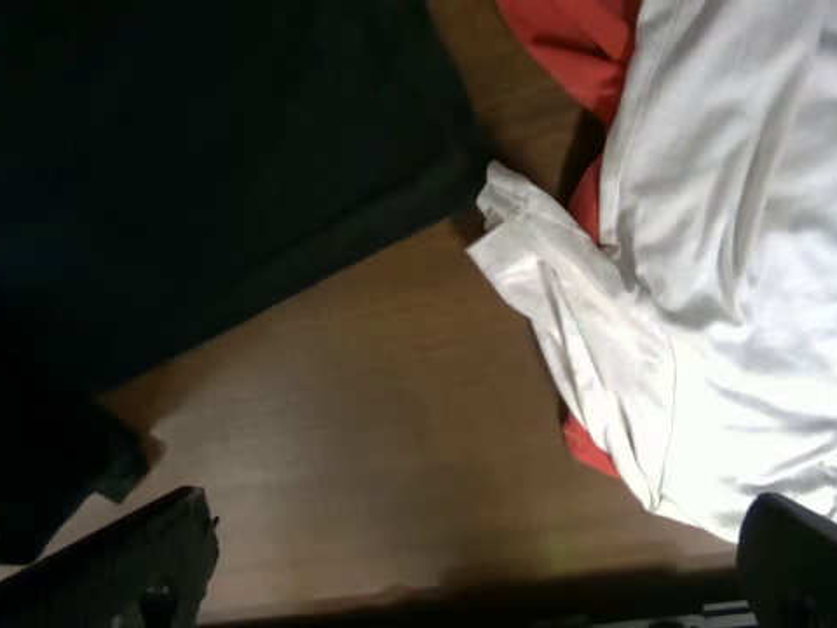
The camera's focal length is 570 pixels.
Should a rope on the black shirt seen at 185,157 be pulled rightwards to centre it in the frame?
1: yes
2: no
1

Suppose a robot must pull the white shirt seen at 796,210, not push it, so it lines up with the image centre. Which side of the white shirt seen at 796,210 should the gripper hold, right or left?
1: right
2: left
2

